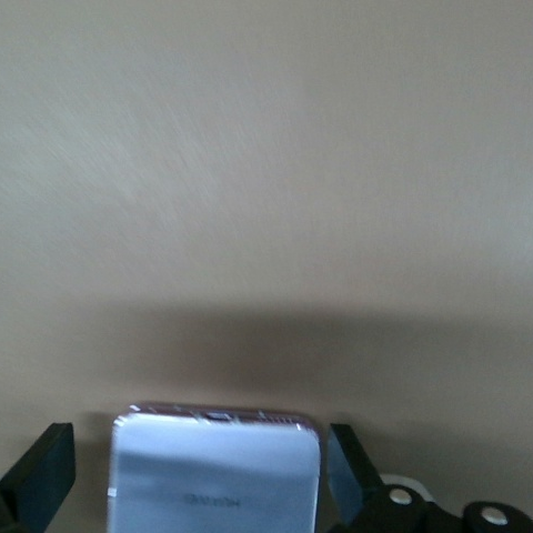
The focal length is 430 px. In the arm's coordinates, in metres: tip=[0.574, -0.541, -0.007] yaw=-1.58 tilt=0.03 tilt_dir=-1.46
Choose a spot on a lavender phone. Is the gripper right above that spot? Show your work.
Lavender phone: pixel (192, 469)
Where the gripper would land: (201, 434)
Error right in the picture ≈ -0.003 m
Error up in the picture ≈ -0.005 m
Picture right, in the arm's axes = (cos(yaw), sin(yaw)) = (cos(-1.58), sin(-1.58)) = (-0.009, -1.000)
Picture up, in the arm's axes = (-sin(yaw), cos(yaw)) = (1.000, -0.009)
Move = error right × picture right + error up × picture up = -0.003 × (-0.009, -1.000) + (-0.005) × (1.000, -0.009) = (-0.005, 0.003) m
New position = tip + move = (0.574, -0.541) + (-0.005, 0.003) = (0.569, -0.538) m
Length of the move = √((-0.005)² + 0.003²) = 0.006 m
Lined up (within 0.02 m)? 0.006 < 0.02, so yes
